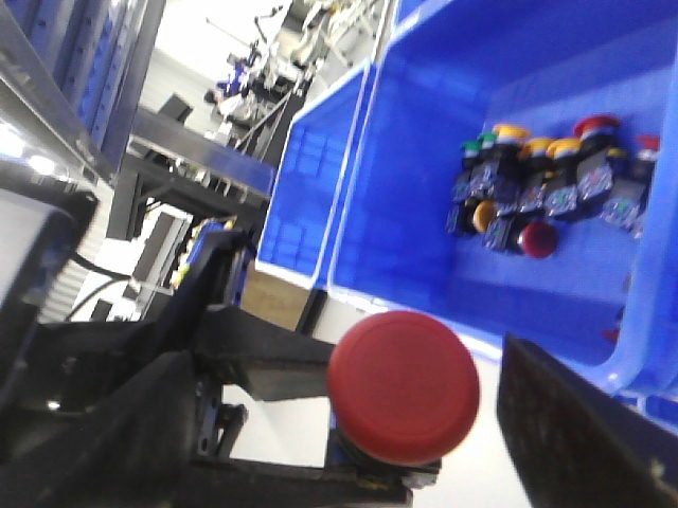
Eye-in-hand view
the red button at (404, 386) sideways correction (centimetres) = right by 1.3
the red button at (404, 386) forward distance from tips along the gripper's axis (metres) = 0.008
